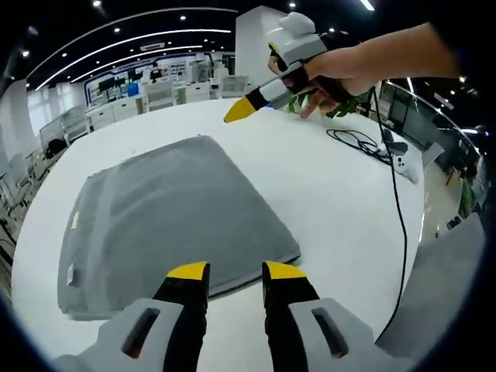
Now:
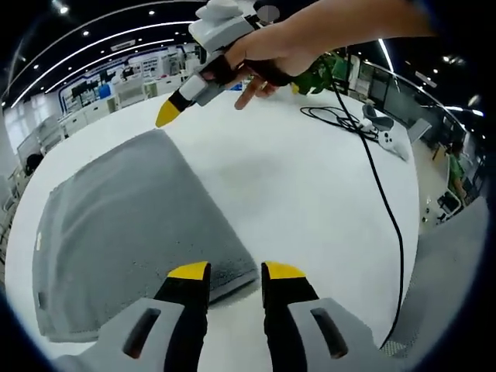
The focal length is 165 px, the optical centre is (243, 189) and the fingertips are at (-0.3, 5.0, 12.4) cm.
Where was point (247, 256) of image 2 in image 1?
[296, 245]
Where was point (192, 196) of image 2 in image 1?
[244, 197]
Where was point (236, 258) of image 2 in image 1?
[286, 245]
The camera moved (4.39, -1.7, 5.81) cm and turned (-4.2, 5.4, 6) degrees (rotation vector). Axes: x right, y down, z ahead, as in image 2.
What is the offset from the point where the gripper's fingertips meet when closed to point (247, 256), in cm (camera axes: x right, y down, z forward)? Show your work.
Match in image 1: (296, 245)
Lens distortion: small
Corrected for the turn = (296, 245) rotated by (4.2, -5.4, -6) degrees = (283, 226)
Parallax in x = 283 - 247 = 36 px
Pixels from centre = 283 - 243 = 40 px
Depth = (focal length * move right - pixels from centre * move ahead) / parallax = (165 * 4.39 - 40 * 5.81) / 36 = (724.35 - 232.4) / 36 = 491.95 / 36 = 13.7 cm
Right of the camera: about 0.3 cm
Down from the camera: about 5.8 cm
Offset = (right, down, depth) - fingertips = (0.3, 5.8, 13.7) - (-0.3, 5.0, 12.4) = (0.6, 0.8, 1.3) cm
If I closed now, would that point be between the fingertips? maybe
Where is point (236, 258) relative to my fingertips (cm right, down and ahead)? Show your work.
Match in image 1: (286, 245)
Lens distortion: small
Corrected for the turn = (286, 245) rotated by (4.2, -5.4, -6) degrees = (274, 227)
Parallax in x = 274 - 236 = 38 px
Pixels from centre = 274 - 243 = 31 px
Depth = (focal length * move right - pixels from centre * move ahead) / parallax = (165 * 4.39 - 31 * 5.81) / 38 = (724.35 - 180.11) / 38 = 544.24 / 38 = 14.3 cm
Right of the camera: about -0.6 cm
Down from the camera: about 6.3 cm
Offset = (right, down, depth) - fingertips = (-0.6, 6.3, 14.3) - (-0.3, 5.0, 12.4) = (-0.3, 1.3, 1.9) cm
If I closed now, would that point be between the fingertips? no
